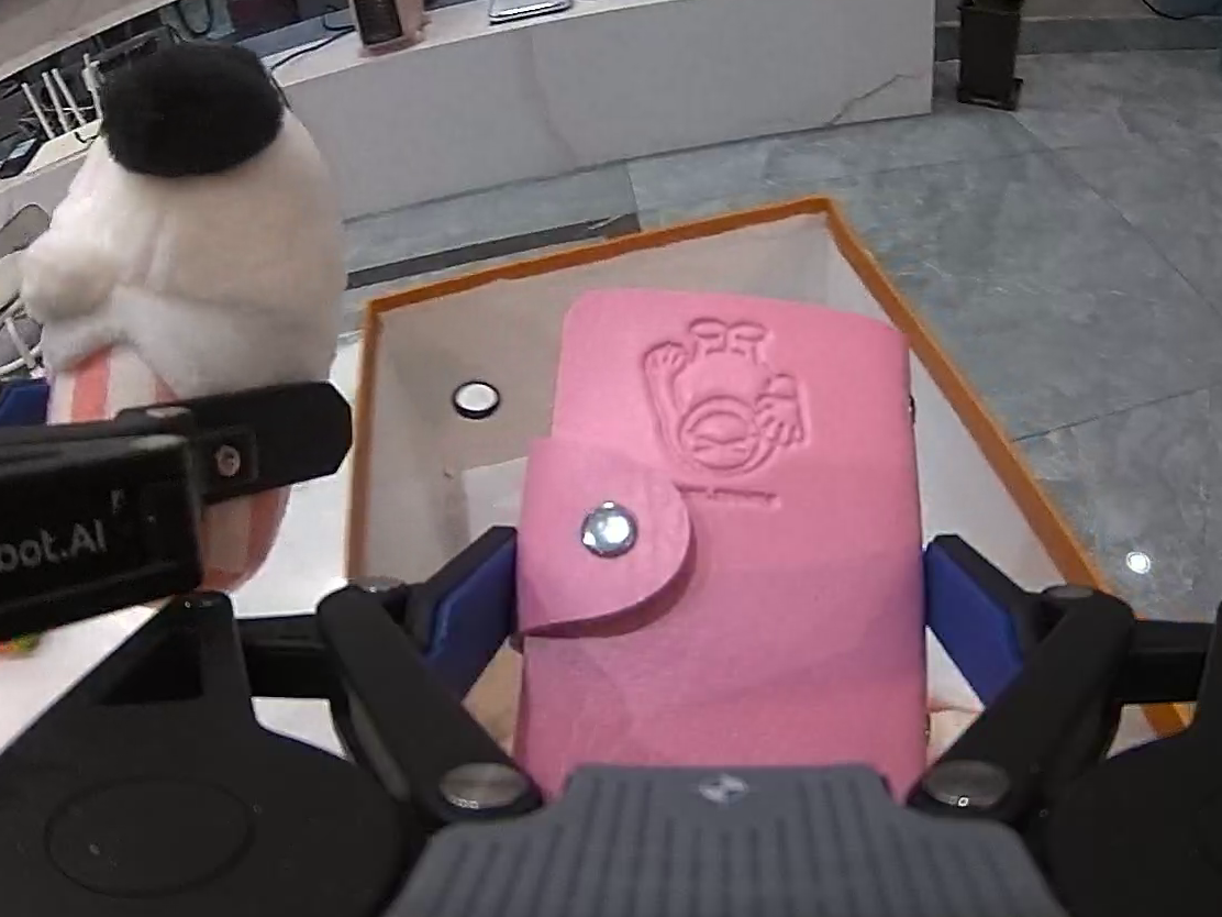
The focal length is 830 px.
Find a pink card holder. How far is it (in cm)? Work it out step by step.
Position in the image: (720, 592)
Endpoints: (518, 541), (919, 543)
Apparent size = sqrt((919 - 518)^2 + (543 - 541)^2) = 401 px
Physical size ≈ 6.6 cm
Depth = focal length * physical size / apparent size = 830 * 6.6 / 401 = 13.7 cm
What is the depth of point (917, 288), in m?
1.175
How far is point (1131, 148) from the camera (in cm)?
147.1
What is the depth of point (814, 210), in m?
0.373
